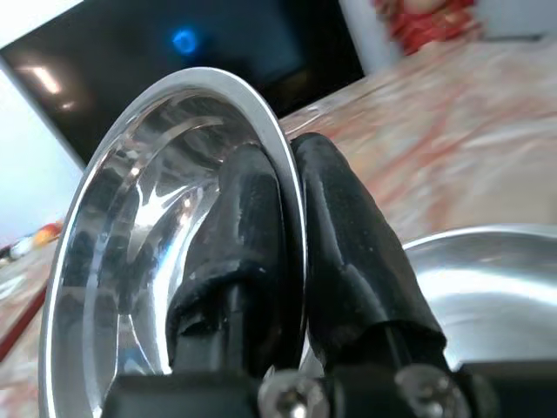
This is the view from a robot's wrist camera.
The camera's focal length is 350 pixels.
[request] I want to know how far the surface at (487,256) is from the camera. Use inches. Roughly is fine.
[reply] 8 in
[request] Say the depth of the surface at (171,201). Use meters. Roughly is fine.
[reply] 0.17 m
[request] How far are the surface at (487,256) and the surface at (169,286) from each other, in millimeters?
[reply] 173 mm
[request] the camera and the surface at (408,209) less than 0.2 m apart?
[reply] No
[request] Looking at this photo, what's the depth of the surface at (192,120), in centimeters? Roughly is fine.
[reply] 14 cm
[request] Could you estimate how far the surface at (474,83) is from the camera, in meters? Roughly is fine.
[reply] 0.54 m
